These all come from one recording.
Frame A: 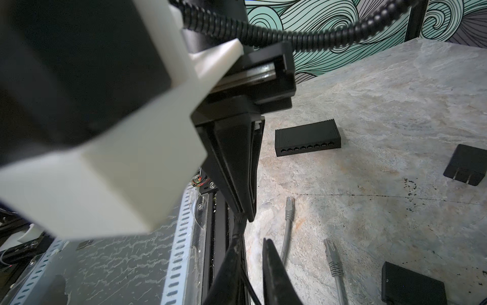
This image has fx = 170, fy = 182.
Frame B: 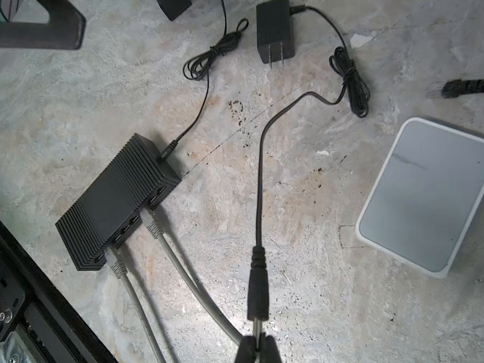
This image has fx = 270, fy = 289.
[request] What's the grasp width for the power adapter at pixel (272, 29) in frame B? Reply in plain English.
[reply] That'd be about 3.7 centimetres.
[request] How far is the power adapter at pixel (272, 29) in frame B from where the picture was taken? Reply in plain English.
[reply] It's about 26.7 centimetres away.
